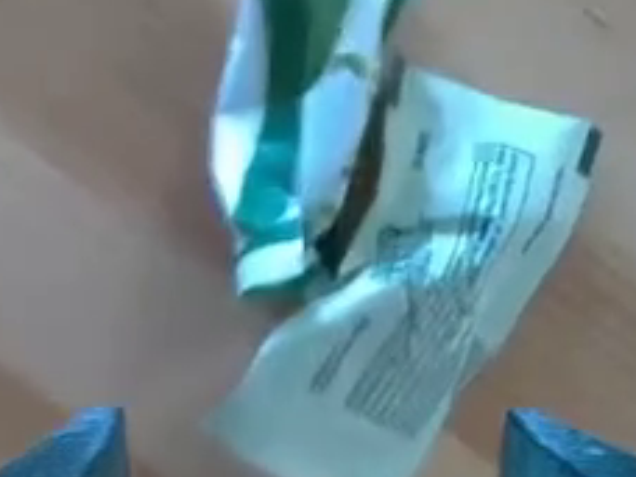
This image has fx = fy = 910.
[INFO] depth at the surface at column 436, row 12 (inches): 5.1
[INFO] sensor-to-surface at column 403, row 430 distance (inches): 5.1
[INFO] the surface at column 375, row 140 distance from the surface at column 372, row 375 (inches): 1.2
[INFO] sensor-to-surface at column 372, row 375 distance (inches): 4.8
[INFO] depth to the surface at column 375, row 140 (inches): 4.7
[INFO] the surface at column 297, row 118 depth value (inches): 4.5
